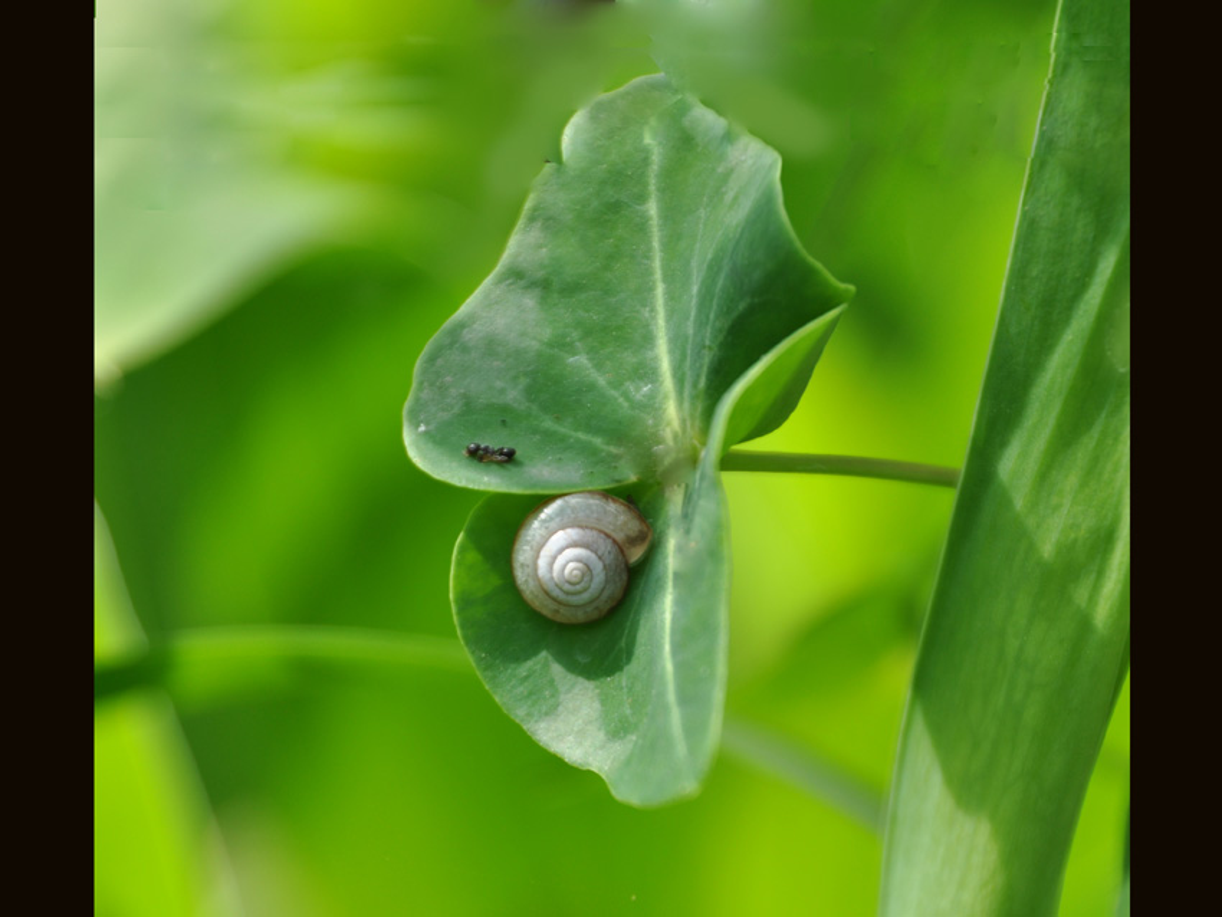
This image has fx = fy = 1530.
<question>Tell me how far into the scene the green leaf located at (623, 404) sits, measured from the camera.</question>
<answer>13.8 cm</answer>
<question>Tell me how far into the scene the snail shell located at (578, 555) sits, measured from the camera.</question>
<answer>13.6 cm</answer>
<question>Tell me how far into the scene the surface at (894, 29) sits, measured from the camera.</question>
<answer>15.8 cm</answer>
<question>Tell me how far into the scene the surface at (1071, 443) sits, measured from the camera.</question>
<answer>12.9 cm</answer>
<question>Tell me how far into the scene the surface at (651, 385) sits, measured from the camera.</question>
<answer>13.7 cm</answer>
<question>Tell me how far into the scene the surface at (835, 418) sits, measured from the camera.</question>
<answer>20.0 cm</answer>
